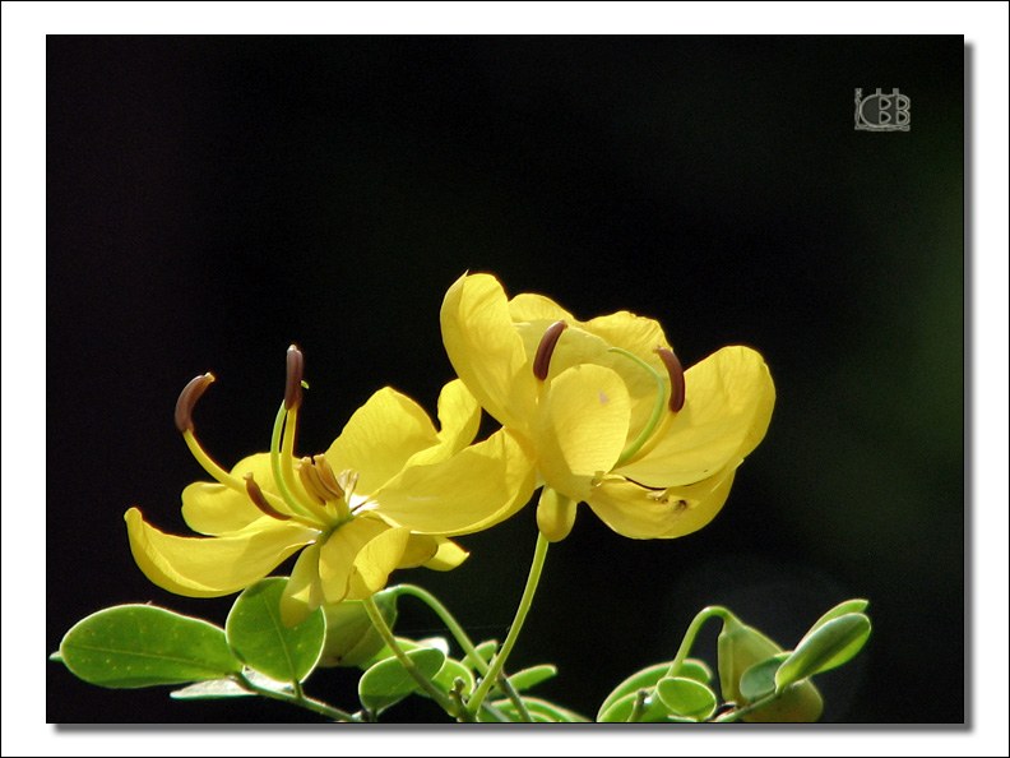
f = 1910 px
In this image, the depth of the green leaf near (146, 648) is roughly 23 cm.
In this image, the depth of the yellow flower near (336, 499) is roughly 22 cm.
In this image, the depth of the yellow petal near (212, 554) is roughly 22 cm.
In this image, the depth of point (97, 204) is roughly 31 cm.
